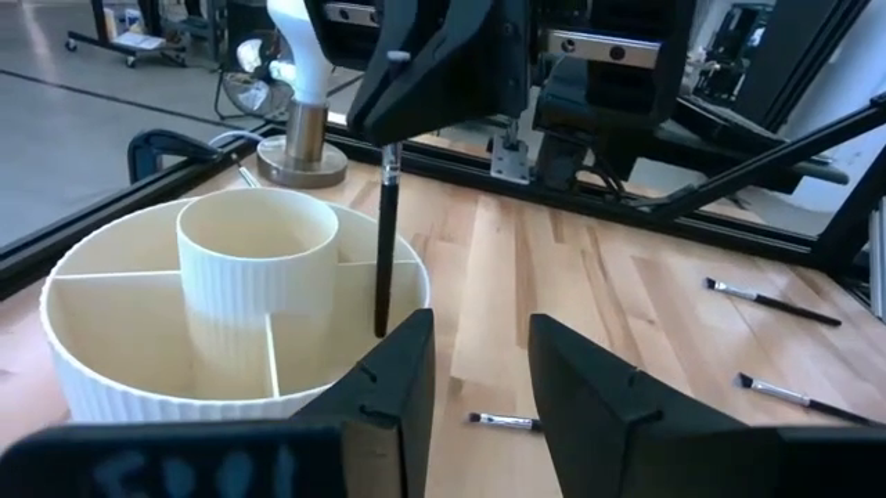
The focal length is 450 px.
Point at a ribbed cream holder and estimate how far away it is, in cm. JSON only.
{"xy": [256, 233], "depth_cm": 20.3}
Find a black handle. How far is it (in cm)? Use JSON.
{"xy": [773, 303], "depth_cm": 45.0}
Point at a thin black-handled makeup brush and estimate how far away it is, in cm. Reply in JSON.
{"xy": [712, 284], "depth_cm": 46.2}
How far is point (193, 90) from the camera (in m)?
3.13
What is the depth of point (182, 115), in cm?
275.6
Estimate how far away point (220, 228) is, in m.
0.19
